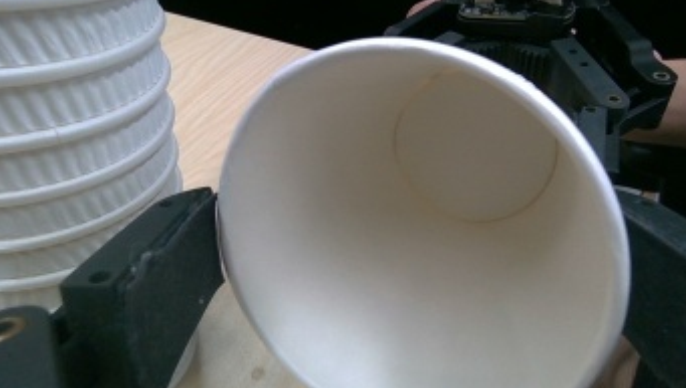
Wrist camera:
Where along the depth axis is pixel (x=662, y=292), counting from the camera? [cm] Just the number.
6.8
Length of the straight line joining the cup near (x=411, y=242) and pixel (x=254, y=153)? [cm] Just the number.
5.3
Distance between pixel (x=210, y=340) and pixel (x=469, y=33) please
[cm] Just the number.
19.0
In terms of depth, which comes first from the camera: pixel (x=254, y=153) or the cup near (x=411, y=242)?
pixel (x=254, y=153)
